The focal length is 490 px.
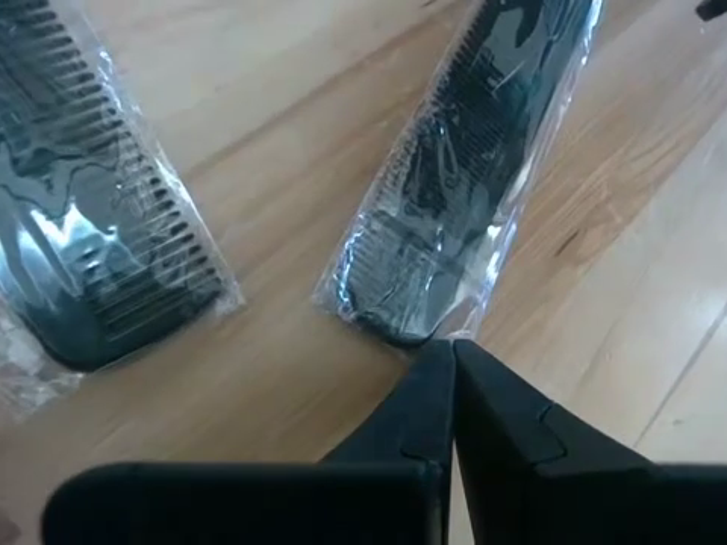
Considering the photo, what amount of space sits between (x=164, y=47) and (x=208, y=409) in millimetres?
65

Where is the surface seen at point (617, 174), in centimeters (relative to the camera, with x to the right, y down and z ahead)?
(6.7, -2.6, 12.3)

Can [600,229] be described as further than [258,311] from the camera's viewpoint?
Yes

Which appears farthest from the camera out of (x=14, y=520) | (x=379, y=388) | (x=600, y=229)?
(x=600, y=229)

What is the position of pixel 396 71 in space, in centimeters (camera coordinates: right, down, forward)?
(0.7, -4.3, 10.6)

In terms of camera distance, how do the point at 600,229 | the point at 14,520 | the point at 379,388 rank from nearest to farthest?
the point at 14,520
the point at 379,388
the point at 600,229

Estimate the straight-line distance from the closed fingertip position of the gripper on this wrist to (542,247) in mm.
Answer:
34

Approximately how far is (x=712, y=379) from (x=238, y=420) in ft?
0.417

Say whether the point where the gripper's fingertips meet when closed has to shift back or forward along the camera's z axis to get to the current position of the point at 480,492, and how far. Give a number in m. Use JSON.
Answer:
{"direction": "back", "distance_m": 0.031}

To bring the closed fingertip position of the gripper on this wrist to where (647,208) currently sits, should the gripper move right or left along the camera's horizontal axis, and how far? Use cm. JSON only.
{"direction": "right", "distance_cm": 5.6}

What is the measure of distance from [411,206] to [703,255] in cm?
9.3

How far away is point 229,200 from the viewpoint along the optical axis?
9.3 cm

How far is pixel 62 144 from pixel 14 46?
1.6 cm

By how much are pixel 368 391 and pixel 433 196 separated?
4.3 centimetres

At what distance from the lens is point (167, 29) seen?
92 millimetres

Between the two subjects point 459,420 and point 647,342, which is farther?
point 647,342

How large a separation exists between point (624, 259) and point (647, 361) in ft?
0.091

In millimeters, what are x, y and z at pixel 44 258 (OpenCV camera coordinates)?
(-49, -2, 81)

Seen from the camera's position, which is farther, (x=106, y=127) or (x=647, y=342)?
(x=647, y=342)

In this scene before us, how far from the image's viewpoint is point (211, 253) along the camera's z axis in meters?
0.090

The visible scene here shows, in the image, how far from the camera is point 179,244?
0.088 meters

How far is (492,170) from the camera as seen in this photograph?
108mm

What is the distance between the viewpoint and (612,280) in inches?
4.72

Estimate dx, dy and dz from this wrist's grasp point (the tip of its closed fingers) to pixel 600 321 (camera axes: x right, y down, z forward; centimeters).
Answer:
(3.8, -0.8, 1.0)

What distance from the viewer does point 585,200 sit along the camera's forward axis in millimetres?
118

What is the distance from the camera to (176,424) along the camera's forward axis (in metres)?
0.087

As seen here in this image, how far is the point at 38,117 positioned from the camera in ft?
0.269
